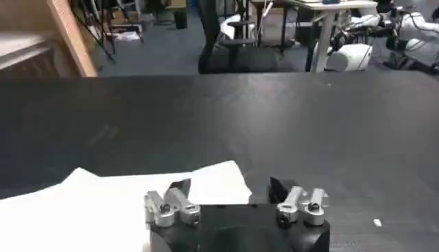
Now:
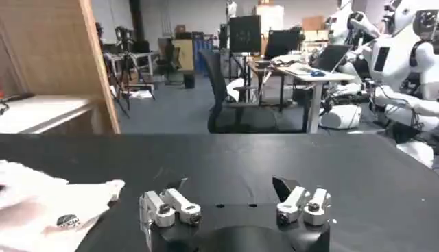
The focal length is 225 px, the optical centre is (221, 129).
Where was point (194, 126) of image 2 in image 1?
[185, 69]
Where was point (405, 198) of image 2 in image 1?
out of view
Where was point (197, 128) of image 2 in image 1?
[188, 71]
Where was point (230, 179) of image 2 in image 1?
[205, 142]
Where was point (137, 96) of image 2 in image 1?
[123, 38]
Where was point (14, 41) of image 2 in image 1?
out of view
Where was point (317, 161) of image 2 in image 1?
[340, 111]
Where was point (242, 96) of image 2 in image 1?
[238, 34]
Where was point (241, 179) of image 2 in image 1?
[223, 142]
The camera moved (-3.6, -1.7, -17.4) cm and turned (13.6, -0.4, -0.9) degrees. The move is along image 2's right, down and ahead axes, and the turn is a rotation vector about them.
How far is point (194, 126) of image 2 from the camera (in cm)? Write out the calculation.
In image 1: (185, 69)
Lens distortion: small
Without the rotation = (185, 69) rotated by (-13.6, 0.4, 0.9) degrees = (188, 123)
Parallax in x = 188 - 194 = -6 px, too small to triangulate
Depth by eye ~ 310.5 cm
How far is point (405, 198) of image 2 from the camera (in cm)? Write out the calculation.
In image 1: out of view, so can't triangulate
Depth by eye ~ 37.6 cm
